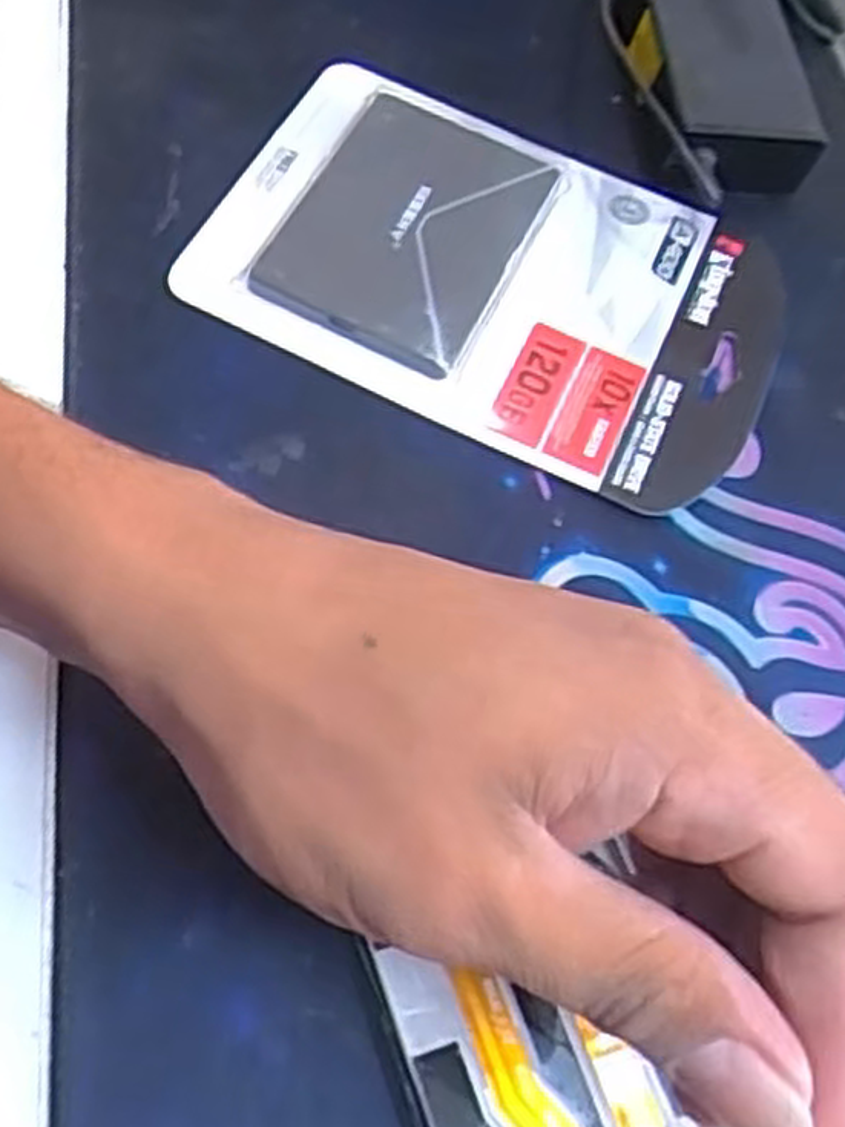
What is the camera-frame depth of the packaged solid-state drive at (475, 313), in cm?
35.8
